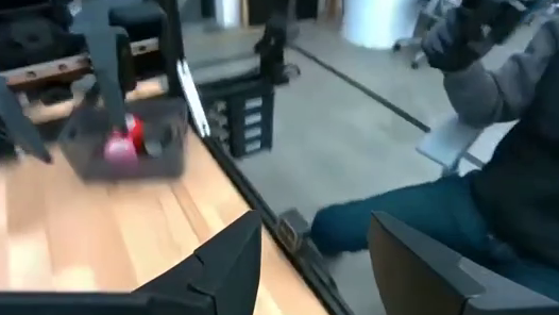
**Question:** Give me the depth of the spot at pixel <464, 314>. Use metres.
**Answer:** Approximately 0.057m.

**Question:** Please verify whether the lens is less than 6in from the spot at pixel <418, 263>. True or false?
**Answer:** True.

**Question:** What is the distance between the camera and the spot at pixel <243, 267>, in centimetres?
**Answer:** Approximately 7.8cm.

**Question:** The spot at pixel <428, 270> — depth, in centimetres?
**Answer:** Approximately 6.8cm.

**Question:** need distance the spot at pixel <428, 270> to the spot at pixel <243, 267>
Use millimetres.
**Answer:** Approximately 40mm.

